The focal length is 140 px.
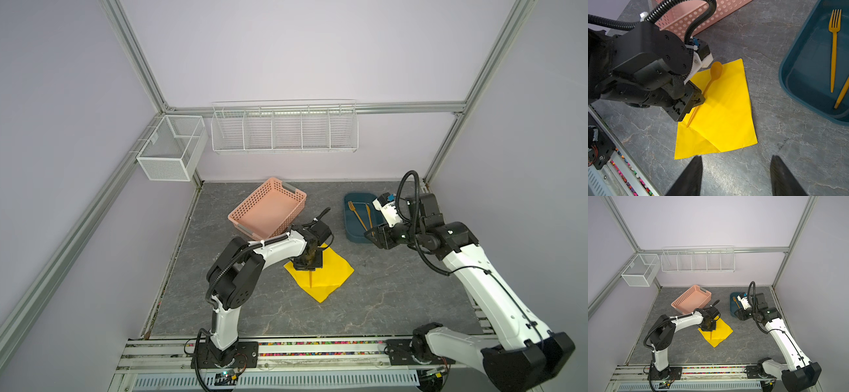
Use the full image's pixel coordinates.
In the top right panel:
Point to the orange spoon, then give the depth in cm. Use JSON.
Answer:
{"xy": [715, 71], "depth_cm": 38.3}

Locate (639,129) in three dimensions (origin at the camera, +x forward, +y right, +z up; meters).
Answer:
(0.461, -0.224, -0.081)

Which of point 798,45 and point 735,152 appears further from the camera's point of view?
point 735,152

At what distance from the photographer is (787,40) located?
332mm

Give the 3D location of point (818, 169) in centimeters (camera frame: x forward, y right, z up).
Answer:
(27.1, 19.2, -12.8)

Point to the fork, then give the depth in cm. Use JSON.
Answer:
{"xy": [834, 46], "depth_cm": 27.9}

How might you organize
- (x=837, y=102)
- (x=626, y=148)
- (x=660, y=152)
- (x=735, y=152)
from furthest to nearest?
1. (x=626, y=148)
2. (x=660, y=152)
3. (x=735, y=152)
4. (x=837, y=102)

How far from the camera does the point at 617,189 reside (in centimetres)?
44.5

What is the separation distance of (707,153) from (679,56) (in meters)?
0.230

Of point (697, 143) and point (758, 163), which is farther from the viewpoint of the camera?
point (697, 143)

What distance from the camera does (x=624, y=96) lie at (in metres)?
0.210

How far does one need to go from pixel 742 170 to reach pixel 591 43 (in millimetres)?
321

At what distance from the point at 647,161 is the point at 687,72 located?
32.9cm

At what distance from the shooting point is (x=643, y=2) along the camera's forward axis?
58.6cm

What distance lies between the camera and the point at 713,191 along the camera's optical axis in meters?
0.345

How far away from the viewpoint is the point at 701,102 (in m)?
0.378

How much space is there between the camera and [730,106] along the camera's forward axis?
358mm

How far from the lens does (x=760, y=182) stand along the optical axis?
309mm

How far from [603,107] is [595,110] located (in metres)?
0.036
